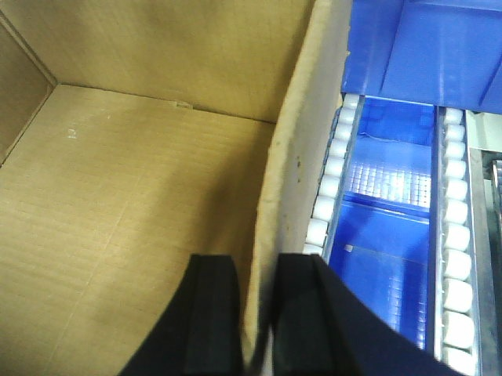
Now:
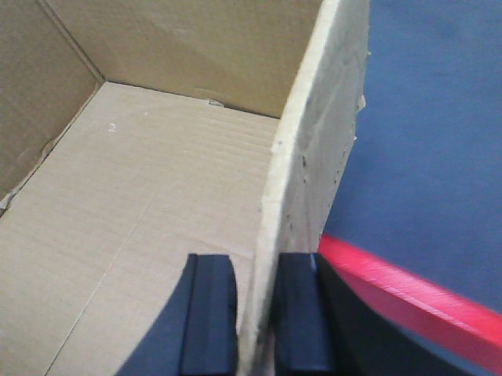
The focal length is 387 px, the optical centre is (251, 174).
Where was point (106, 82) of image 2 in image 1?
[59, 84]
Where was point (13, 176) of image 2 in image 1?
out of view
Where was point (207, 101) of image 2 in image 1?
[175, 102]
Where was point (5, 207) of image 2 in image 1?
out of view
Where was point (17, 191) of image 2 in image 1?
out of view
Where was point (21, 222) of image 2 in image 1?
out of view
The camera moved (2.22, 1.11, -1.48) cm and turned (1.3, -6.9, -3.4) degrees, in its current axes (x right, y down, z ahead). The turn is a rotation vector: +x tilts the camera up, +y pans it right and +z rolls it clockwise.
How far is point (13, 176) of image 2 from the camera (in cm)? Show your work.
Same point in image 1: out of view, so can't triangulate
Estimated depth ≈ 36.4 cm
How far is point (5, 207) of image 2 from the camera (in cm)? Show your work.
Same point in image 1: out of view, so can't triangulate
Estimated depth ≈ 36.3 cm
